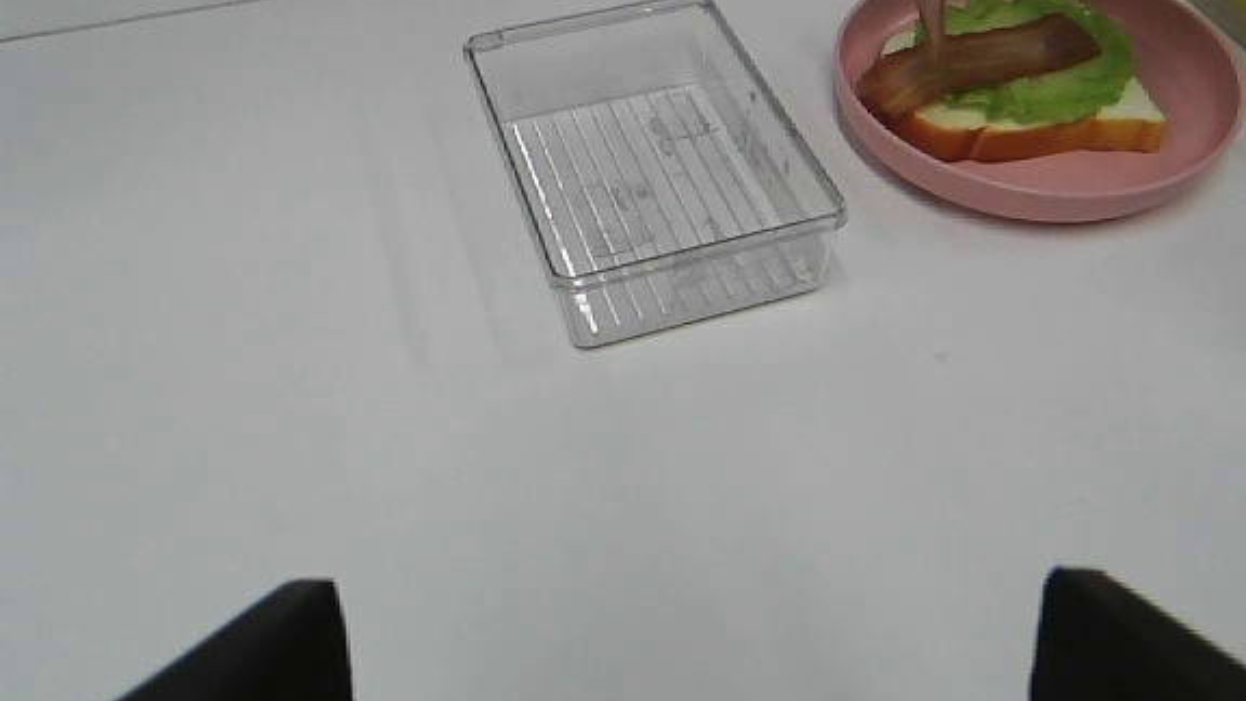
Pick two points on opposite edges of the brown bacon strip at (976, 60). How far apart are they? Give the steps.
Real size ≈ 12.3 cm
Endpoints: (860, 95), (1082, 29)
Apparent size = sqrt((1082 - 860)^2 + (95 - 29)^2) = 232 px
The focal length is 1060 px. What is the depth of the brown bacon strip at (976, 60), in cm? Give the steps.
Distance = focal length * real size / apparent size = 1060 * 12.3 / 232 = 56.2 cm
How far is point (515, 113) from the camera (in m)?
0.580
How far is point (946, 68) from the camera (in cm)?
55.2
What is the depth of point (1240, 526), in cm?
41.5
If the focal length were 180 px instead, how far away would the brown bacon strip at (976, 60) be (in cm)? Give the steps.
Distance = focal length * real size / apparent size = 180 * 12.3 / 232 = 9.5 cm
